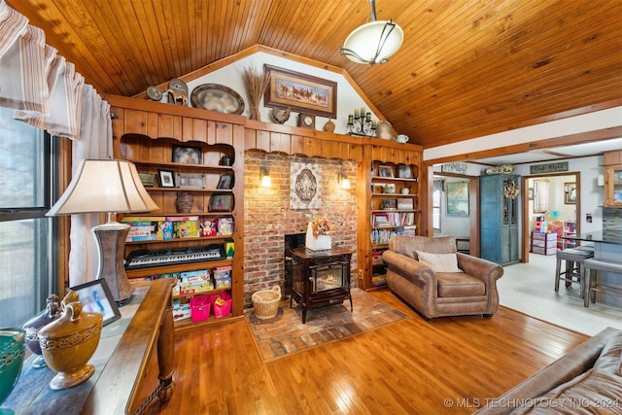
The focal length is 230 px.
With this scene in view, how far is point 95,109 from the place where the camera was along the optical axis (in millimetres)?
1773

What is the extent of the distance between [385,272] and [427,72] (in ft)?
9.89

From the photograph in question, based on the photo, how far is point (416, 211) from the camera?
4129 mm

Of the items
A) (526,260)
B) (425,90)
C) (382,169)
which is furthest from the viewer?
(526,260)

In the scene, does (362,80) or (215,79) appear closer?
(215,79)

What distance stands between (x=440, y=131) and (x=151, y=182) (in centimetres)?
406

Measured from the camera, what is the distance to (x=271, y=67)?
3.13 m

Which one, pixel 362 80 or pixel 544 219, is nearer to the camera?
pixel 362 80

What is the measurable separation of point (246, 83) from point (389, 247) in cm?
309

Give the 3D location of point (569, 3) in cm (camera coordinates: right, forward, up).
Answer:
(214, 194, 169)

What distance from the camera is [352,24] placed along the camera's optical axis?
2611mm

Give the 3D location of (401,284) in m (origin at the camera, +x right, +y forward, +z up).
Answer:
(1.22, 3.15, -1.03)

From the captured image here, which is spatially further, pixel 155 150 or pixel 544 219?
pixel 544 219

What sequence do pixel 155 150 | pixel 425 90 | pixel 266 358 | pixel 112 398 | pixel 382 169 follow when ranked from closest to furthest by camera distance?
pixel 112 398, pixel 266 358, pixel 155 150, pixel 425 90, pixel 382 169

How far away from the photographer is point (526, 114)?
2881mm

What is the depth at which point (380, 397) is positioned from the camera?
1.68 m

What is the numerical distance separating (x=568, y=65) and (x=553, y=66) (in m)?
0.11

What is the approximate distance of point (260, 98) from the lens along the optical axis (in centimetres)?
306

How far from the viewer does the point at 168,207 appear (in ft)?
8.65

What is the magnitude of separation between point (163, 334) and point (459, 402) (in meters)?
2.12

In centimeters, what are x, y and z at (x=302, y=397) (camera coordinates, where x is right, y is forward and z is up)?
(-6, 168, -136)

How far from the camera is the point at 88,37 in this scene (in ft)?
5.26

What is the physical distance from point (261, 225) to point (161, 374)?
1.79 meters
